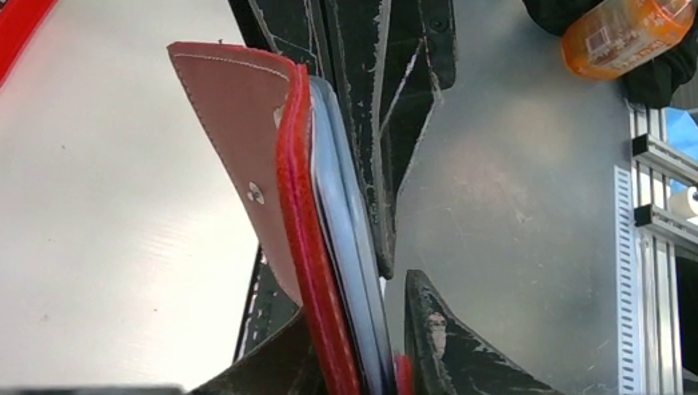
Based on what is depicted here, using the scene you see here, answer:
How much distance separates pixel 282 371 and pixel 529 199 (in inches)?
25.63

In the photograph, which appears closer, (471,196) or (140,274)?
(140,274)

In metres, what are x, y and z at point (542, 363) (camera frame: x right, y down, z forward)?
(0.216, 0.185, 0.627)

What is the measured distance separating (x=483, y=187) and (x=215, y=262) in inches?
12.75

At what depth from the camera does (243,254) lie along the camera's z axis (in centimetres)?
51.0

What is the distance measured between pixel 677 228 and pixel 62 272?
76.2 centimetres

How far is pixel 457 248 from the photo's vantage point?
0.618m

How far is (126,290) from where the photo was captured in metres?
0.458

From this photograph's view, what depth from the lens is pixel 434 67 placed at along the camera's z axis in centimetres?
19.3

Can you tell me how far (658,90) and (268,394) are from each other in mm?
922

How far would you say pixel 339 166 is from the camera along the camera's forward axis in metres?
0.096

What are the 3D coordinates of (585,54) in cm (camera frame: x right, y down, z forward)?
(32.3, -19.6, 77.1)

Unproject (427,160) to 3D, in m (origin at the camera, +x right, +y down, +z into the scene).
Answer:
(0.088, -0.040, 0.636)

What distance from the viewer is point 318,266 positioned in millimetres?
88

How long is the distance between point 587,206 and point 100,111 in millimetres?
583

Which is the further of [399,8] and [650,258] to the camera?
[650,258]

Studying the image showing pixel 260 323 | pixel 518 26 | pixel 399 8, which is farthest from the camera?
pixel 518 26

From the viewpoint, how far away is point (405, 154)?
18.7cm

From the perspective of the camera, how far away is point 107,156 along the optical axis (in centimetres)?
48.2

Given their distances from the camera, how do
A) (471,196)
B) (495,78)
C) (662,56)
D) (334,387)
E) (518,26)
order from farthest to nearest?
(662,56), (518,26), (495,78), (471,196), (334,387)

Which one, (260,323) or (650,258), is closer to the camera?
(260,323)

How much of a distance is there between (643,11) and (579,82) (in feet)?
0.456

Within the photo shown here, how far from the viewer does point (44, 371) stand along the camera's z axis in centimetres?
41.8
